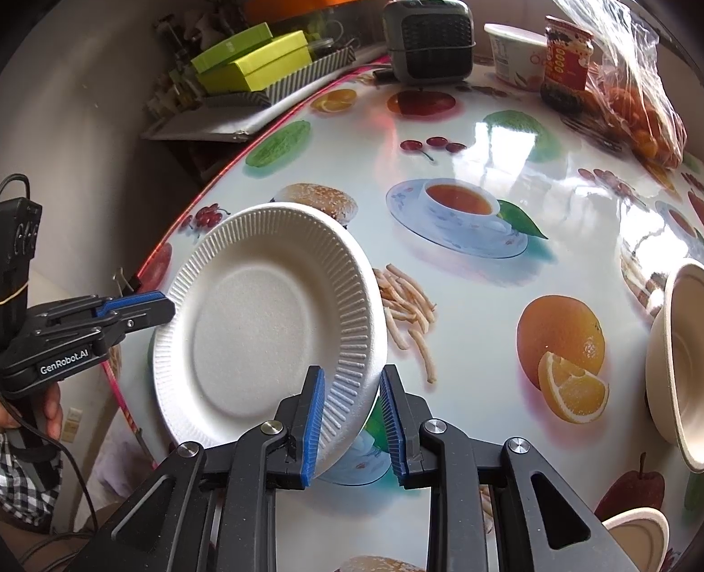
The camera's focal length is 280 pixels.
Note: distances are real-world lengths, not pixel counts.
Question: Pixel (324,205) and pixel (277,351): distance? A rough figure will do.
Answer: About 13 centimetres.

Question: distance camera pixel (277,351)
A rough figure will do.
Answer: About 15 centimetres.

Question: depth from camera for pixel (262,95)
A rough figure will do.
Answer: About 37 centimetres.

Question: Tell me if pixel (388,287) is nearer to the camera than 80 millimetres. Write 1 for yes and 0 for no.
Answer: 0

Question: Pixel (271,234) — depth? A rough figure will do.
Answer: About 17 centimetres.

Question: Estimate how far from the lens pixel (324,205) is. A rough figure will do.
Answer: About 22 centimetres.

